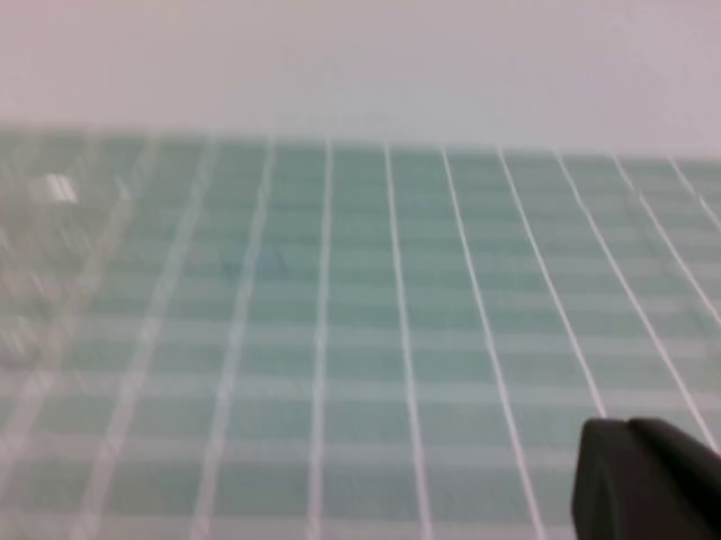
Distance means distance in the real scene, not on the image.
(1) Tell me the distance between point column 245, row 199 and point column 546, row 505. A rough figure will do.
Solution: 300 millimetres
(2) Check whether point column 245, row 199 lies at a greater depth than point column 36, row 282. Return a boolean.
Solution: True
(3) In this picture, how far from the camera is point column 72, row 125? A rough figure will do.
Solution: 555 millimetres
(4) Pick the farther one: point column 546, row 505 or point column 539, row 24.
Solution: Point column 539, row 24
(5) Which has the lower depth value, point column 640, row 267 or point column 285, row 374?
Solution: Point column 285, row 374
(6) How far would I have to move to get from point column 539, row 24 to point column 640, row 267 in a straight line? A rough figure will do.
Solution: 197 millimetres
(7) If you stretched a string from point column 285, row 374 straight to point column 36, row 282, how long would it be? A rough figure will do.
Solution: 168 millimetres
